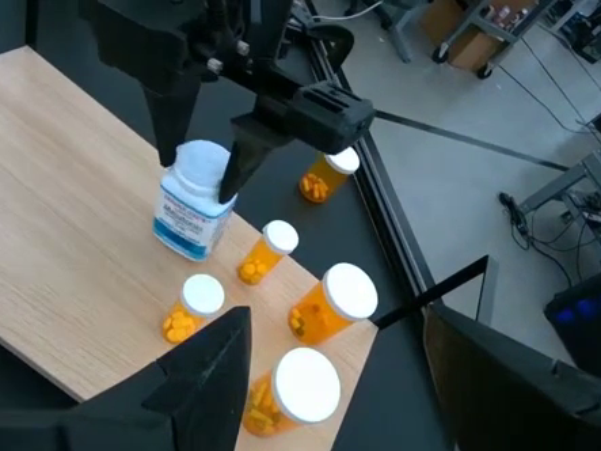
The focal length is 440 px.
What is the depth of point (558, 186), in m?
2.698
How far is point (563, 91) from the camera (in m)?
4.575
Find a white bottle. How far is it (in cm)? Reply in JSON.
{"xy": [191, 216], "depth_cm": 30.4}
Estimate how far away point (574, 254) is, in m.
2.766
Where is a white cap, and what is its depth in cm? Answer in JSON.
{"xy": [307, 385], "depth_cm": 26.3}
